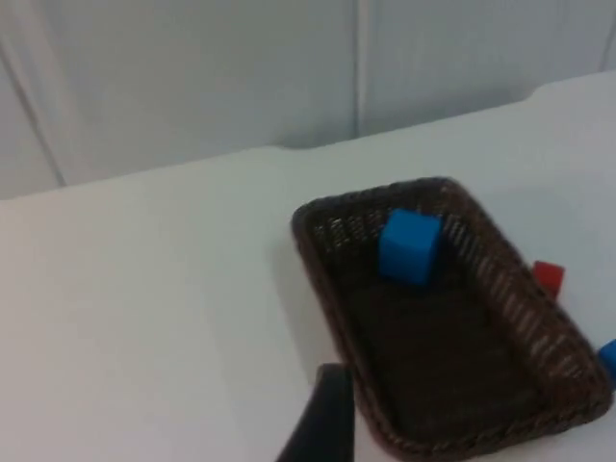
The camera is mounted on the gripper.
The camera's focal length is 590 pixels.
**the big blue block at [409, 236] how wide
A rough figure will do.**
~5 centimetres.

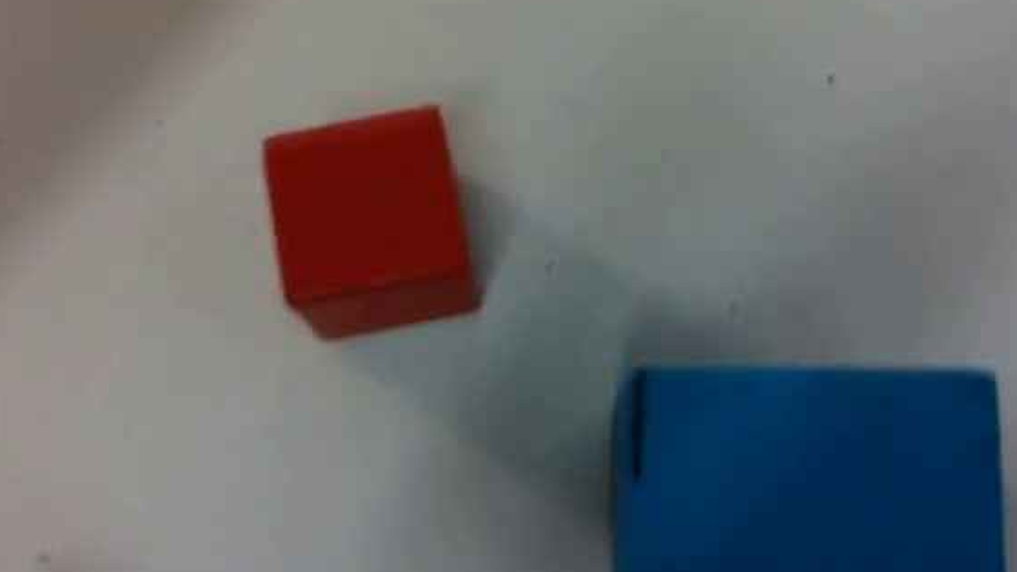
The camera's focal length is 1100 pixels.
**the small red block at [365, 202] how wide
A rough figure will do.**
~3 centimetres.

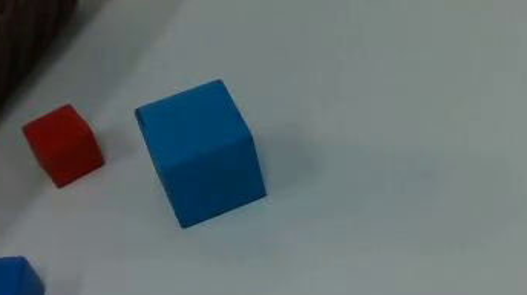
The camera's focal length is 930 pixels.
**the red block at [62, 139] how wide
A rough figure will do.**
~3 centimetres.

